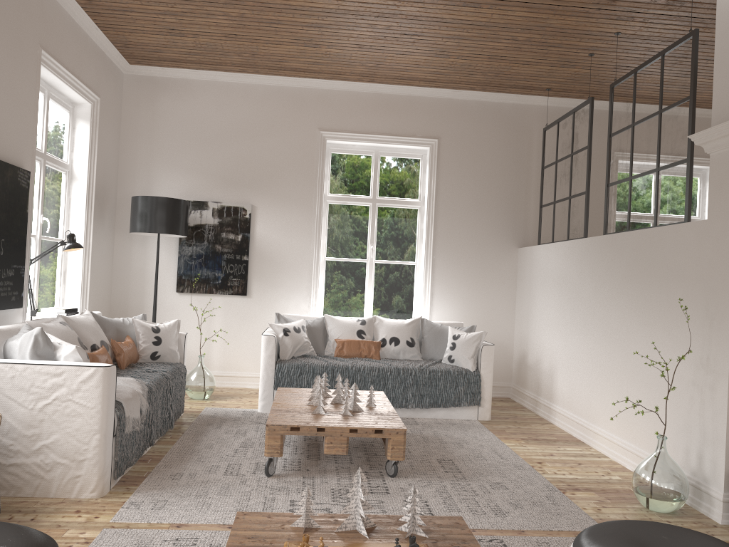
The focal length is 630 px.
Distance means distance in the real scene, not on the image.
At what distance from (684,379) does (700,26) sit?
107 inches

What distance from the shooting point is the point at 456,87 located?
249 inches

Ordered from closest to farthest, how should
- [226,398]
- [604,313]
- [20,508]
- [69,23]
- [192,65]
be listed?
[20,508]
[604,313]
[69,23]
[226,398]
[192,65]

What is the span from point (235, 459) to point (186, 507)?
82cm

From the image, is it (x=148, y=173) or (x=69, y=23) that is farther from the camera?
(x=148, y=173)

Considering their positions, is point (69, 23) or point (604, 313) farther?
point (69, 23)

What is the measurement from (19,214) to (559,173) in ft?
14.5

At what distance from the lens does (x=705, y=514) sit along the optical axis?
3.23 metres

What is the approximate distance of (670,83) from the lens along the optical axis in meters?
4.04

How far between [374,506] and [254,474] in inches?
30.3

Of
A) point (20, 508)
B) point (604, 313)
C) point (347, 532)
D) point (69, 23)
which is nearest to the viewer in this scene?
point (347, 532)

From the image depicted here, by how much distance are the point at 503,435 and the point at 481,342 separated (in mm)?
845

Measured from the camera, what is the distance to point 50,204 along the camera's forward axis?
5.14 metres

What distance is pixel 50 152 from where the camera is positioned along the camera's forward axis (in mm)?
5077

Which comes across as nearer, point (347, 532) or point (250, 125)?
point (347, 532)

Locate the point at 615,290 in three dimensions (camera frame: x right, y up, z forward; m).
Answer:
(1.74, -0.12, 4.37)

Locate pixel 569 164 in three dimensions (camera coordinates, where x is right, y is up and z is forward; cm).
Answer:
(182, 96, 558)

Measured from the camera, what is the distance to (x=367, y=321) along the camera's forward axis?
5.73 meters

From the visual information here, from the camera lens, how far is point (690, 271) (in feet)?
11.5

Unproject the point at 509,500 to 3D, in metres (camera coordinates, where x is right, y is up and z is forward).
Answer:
(0.76, -1.18, 3.30)

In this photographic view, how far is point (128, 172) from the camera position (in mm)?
6177

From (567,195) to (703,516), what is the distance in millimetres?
3079

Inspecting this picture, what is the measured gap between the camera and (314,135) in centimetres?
633
